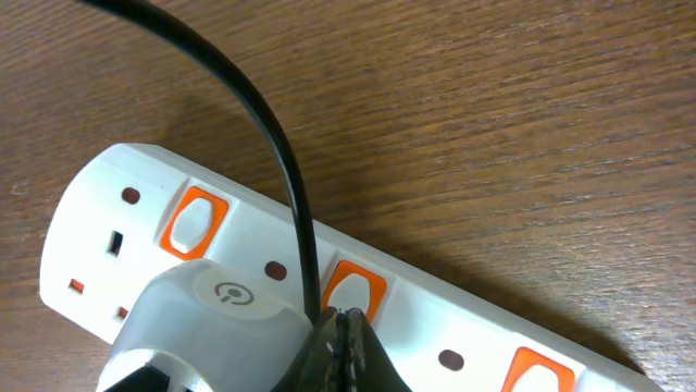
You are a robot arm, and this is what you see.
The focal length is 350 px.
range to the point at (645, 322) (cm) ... 10.5
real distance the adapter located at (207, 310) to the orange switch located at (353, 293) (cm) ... 4.1
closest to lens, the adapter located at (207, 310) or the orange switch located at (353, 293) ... adapter
